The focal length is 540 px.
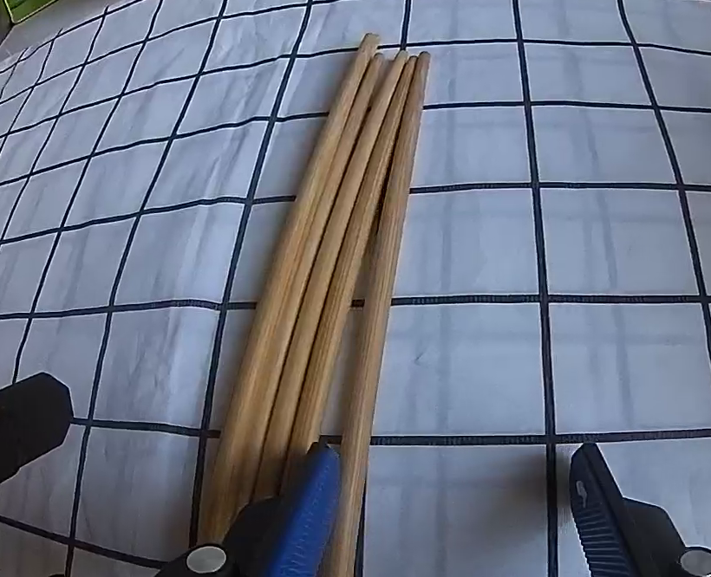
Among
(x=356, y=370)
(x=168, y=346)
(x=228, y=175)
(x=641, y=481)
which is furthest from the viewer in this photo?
(x=228, y=175)

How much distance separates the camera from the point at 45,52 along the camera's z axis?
11.27 inches

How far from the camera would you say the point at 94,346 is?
0.168 meters

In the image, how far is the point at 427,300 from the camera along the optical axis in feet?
0.478

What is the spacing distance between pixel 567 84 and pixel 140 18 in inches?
9.17

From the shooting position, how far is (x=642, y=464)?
11.0cm

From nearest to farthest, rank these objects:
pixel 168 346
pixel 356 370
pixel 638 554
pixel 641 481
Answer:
pixel 638 554 < pixel 641 481 < pixel 356 370 < pixel 168 346

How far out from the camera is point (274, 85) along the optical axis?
20.6 centimetres

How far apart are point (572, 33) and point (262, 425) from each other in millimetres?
188

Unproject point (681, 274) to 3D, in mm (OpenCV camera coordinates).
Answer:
(91, -6, 130)

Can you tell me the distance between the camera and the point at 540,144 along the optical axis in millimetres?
163

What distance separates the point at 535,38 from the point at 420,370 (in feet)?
0.476

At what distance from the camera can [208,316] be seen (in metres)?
0.160

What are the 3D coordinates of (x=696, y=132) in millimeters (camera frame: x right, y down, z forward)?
(115, -58, 152)

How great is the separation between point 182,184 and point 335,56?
8.1 centimetres

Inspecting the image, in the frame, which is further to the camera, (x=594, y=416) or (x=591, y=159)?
(x=591, y=159)

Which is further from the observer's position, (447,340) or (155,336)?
(155,336)

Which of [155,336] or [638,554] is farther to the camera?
[155,336]

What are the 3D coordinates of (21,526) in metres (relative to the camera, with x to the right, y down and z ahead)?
(-0.120, 0.076, 0.144)

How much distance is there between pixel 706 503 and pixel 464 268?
0.091 meters

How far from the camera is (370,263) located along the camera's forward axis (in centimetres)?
15.3

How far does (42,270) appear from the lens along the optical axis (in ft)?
0.638

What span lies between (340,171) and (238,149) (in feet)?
0.155
